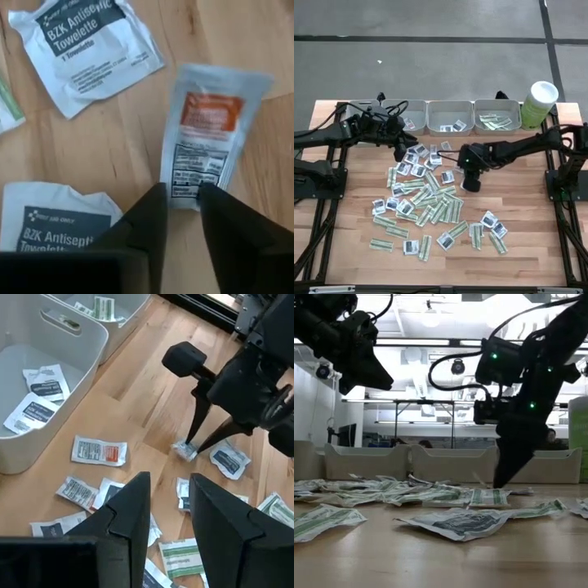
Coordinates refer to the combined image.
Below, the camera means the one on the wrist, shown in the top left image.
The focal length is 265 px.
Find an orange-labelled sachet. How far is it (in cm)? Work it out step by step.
Pixel: (210, 139)
Edges: (164, 131), (243, 145)
Apparent size = √((243 − 164)² + (145 − 131)²) = 80 px
Real size ≈ 3.2 cm
Distance from the camera = focal length × real size ÷ apparent size = 265 × 3.2 ÷ 80 = 10.6 cm
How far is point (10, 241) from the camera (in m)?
0.105
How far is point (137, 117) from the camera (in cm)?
11.1
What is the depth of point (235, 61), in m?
0.114
